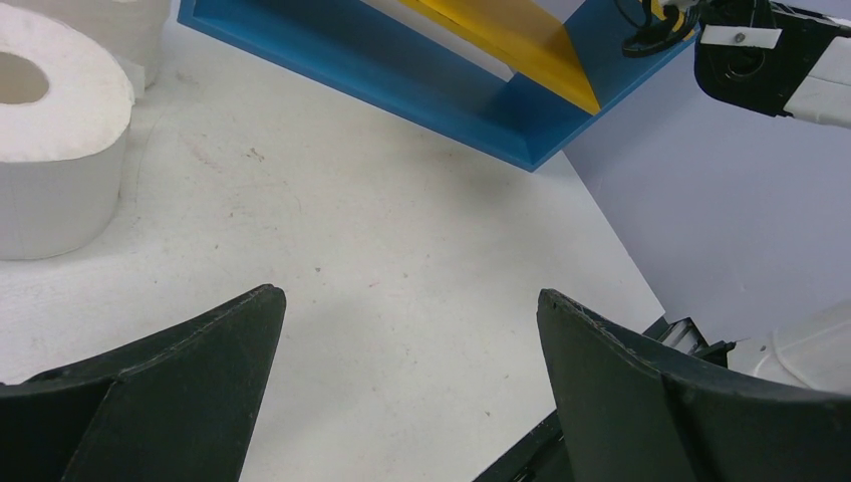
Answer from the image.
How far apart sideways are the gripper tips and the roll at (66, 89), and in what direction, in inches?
left: 7.5
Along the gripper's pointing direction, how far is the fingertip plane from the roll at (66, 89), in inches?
5.2
